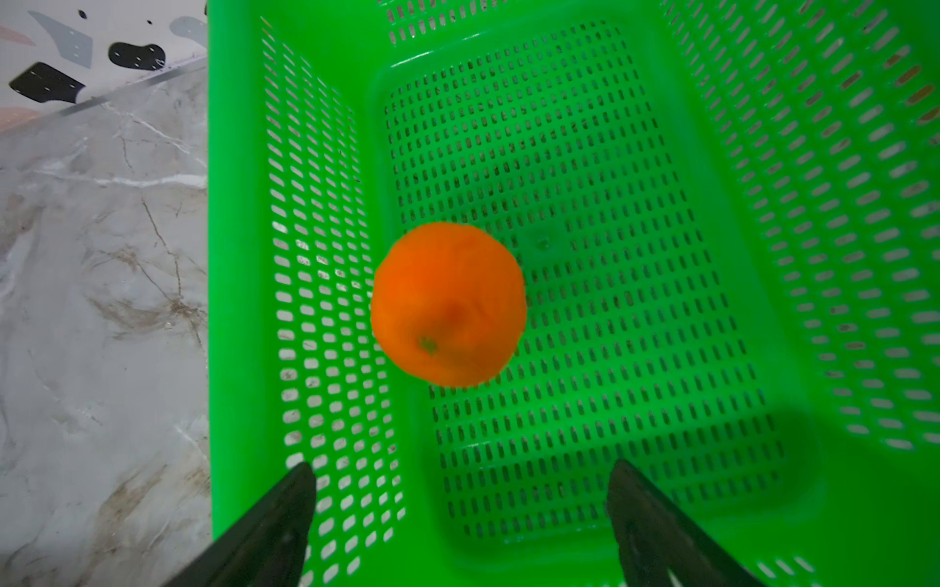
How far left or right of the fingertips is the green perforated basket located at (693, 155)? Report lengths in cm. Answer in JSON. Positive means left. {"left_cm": -13.2}
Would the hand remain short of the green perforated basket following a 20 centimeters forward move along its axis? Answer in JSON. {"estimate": false}
